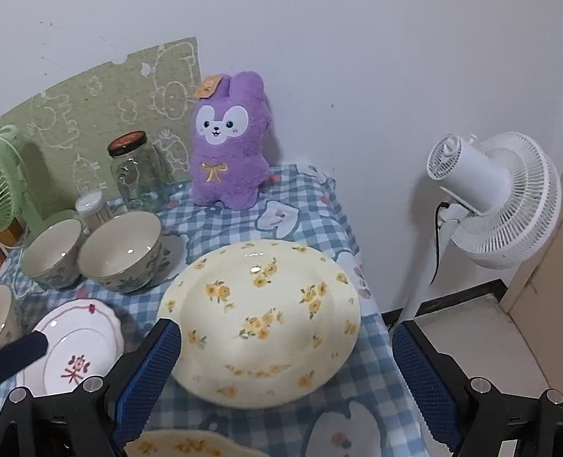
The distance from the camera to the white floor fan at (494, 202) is 17.5 in.
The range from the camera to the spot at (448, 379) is 2.7 in.
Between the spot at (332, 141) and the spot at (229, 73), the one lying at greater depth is the spot at (332, 141).
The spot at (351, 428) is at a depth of 8.1 in.
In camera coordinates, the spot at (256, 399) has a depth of 8.2 in.
